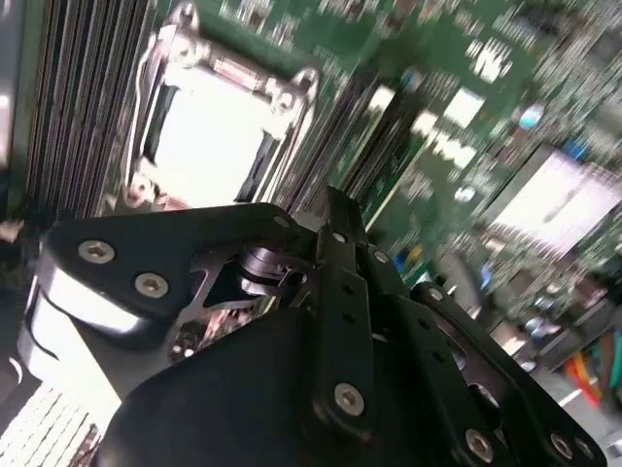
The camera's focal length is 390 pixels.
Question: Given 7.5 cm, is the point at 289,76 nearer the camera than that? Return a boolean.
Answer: false

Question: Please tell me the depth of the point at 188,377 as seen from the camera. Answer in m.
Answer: about 0.065 m

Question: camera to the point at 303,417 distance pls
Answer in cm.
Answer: about 6.4 cm

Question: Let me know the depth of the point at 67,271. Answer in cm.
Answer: about 6.8 cm

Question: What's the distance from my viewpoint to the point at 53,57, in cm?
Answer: about 16.8 cm

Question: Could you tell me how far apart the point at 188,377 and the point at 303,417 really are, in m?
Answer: about 0.021 m

